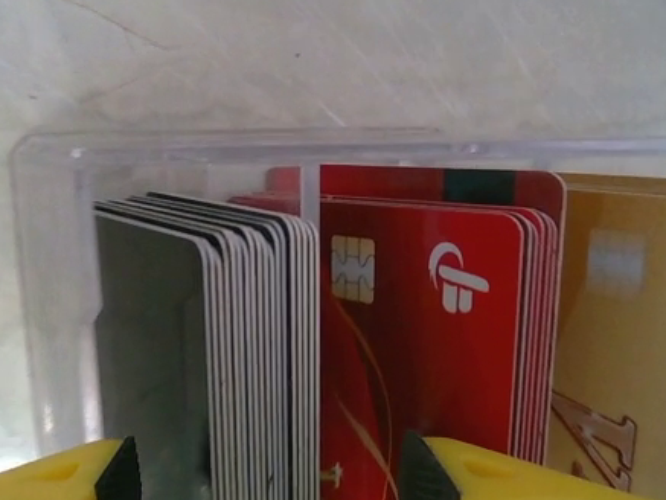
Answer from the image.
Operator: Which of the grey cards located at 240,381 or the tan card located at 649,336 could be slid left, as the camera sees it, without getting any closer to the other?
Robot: The grey cards.
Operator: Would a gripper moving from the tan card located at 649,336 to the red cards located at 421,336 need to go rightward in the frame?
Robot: No.
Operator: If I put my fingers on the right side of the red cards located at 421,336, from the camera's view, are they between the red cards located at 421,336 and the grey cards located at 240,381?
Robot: No.
